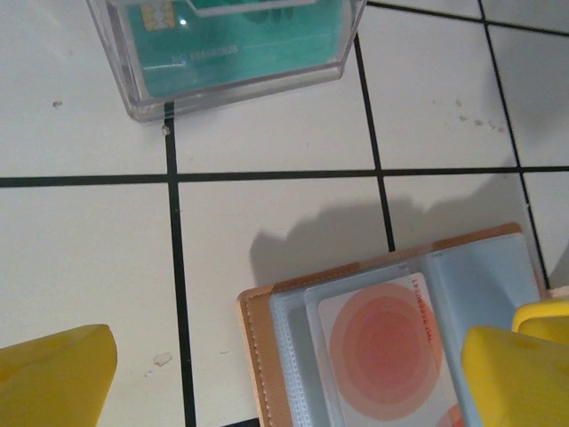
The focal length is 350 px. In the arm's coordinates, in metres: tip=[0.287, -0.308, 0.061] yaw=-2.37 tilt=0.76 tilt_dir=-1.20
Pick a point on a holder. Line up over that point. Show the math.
Holder: at (232, 45)
Going straight down, the gripper lands at: (244, 328)
Gap right in the image ~ -0.013 m
Gap up in the image ~ 0.109 m
Image right, in the arm's axes = (cos(yaw), sin(yaw)) = (cos(-2.37), sin(-2.37)) = (-0.717, -0.697)
Image up, in the arm's axes = (-sin(yaw), cos(yaw)) = (0.697, -0.717)
Move = gap right * image right + gap up * image up = -0.013 * (-0.717, -0.697) + 0.109 * (0.697, -0.717) = (0.085, -0.069) m
New position = tip + move = (0.287, -0.308) + (0.085, -0.069) = (0.372, -0.377) m
Length of the move = sqrt(0.085**2 + (-0.069)**2) = 0.109 m
Lined up to begin with (within 0.02 m)? 0.109 >= 0.02, so no
